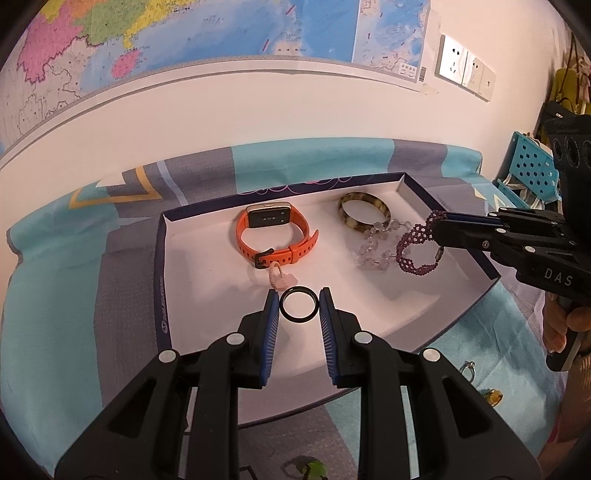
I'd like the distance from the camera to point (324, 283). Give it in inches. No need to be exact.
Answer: about 7 inches
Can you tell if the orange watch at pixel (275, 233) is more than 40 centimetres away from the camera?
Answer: nope
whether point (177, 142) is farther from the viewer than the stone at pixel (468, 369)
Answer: yep
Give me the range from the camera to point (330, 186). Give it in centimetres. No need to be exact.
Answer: about 25 centimetres
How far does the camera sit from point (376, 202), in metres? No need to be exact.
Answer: about 0.26 metres
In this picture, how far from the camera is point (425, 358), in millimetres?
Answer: about 62 millimetres
